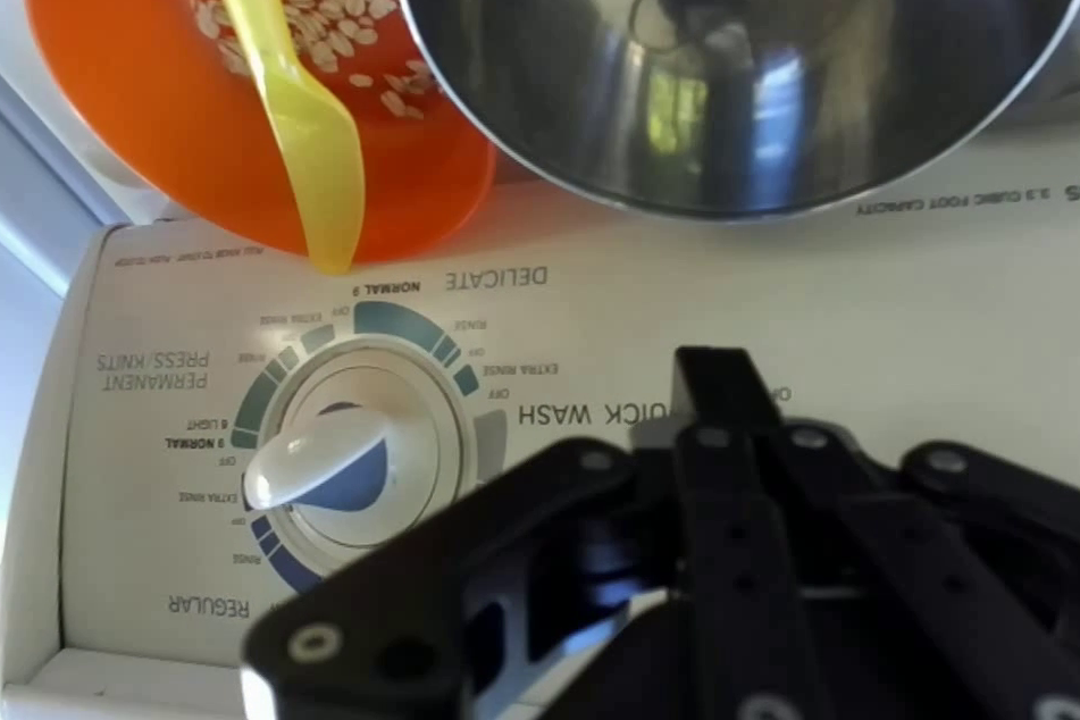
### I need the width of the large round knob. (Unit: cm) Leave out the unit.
1.7

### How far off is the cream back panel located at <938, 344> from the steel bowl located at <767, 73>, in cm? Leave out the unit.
7.8

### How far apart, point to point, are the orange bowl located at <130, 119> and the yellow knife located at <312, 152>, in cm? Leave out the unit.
6.3

